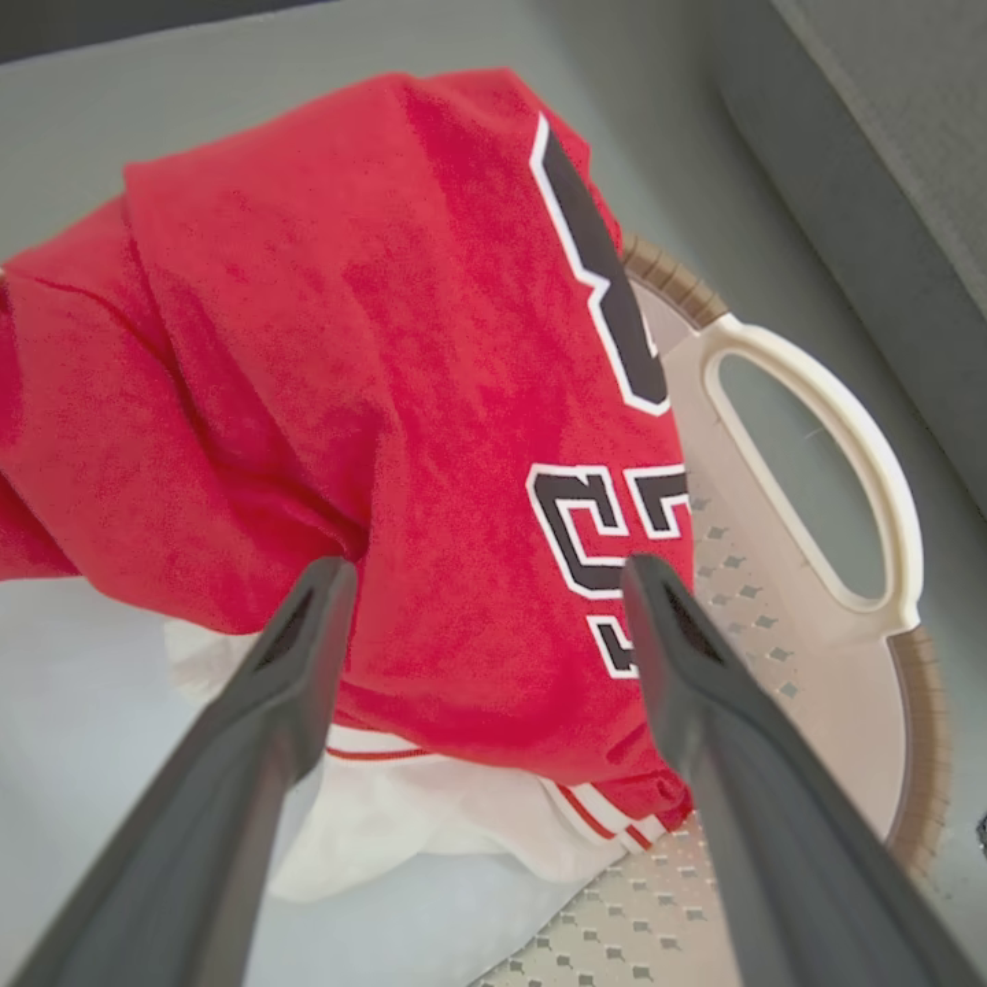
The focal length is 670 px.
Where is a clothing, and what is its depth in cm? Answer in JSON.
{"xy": [310, 361], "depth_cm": 14.7}
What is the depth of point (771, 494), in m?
0.232
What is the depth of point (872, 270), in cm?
39.0
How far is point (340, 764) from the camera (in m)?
0.211
